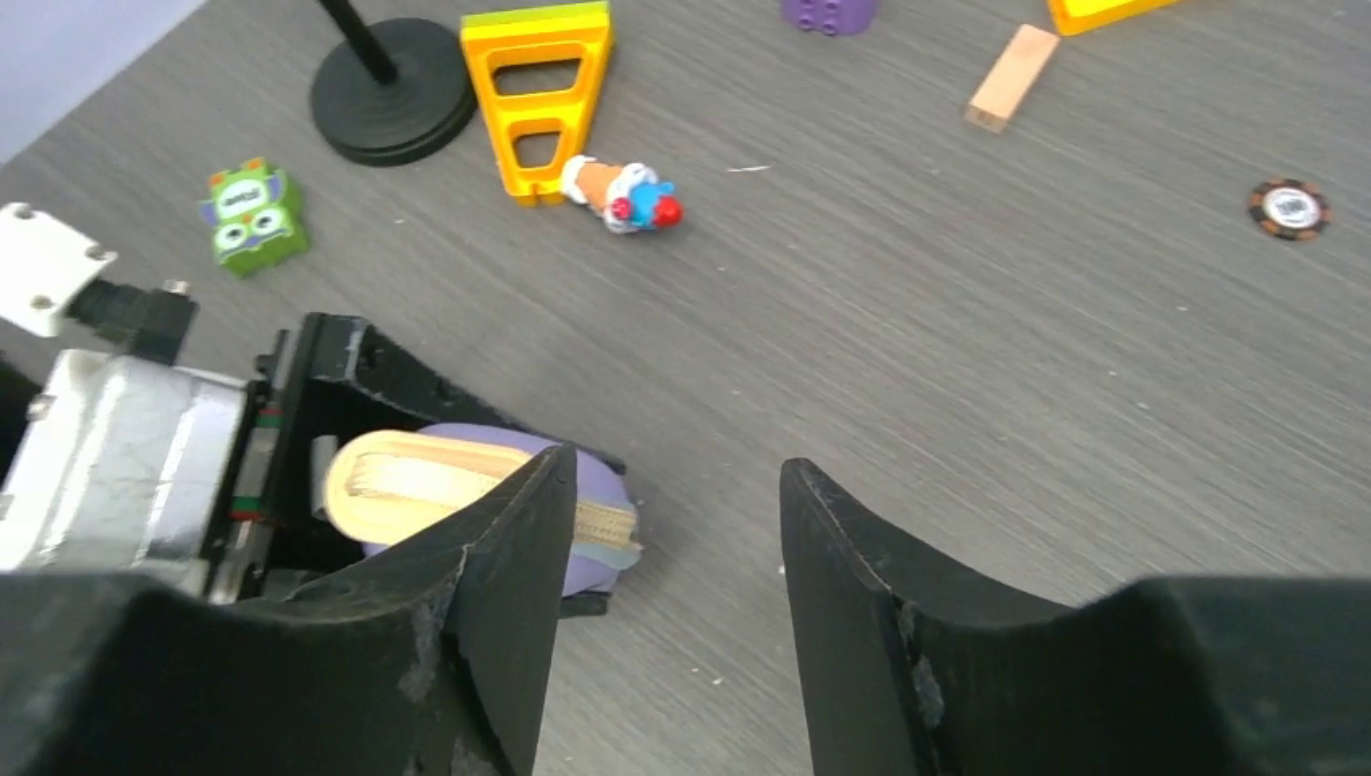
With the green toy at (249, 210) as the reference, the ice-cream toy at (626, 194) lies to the right in the picture.
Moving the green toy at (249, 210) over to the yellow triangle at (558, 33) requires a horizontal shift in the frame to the right.
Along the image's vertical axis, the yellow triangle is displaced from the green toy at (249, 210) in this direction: up.
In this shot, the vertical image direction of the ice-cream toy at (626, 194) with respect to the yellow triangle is down.
